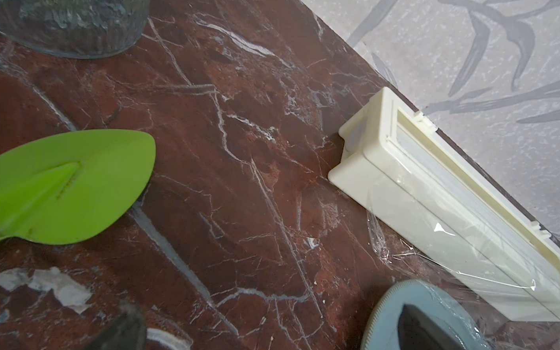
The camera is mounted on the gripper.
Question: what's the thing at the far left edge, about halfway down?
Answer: a bright green leaf-shaped plastic item

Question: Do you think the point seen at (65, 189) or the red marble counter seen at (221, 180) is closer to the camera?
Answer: the point seen at (65, 189)

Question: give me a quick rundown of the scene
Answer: A dark red marble-look surface with pale veins runs up to a light wall with a grey leafy pattern. A long cream box sits by the wall on the right, with a green leaf-shaped item on the left and a clear glass-like object at top left. Part of a rounded grey-blue item shows at the bottom right.

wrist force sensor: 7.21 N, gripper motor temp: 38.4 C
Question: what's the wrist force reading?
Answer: 7.21 N

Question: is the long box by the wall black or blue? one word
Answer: Cream

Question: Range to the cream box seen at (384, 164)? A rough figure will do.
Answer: 25 centimeters

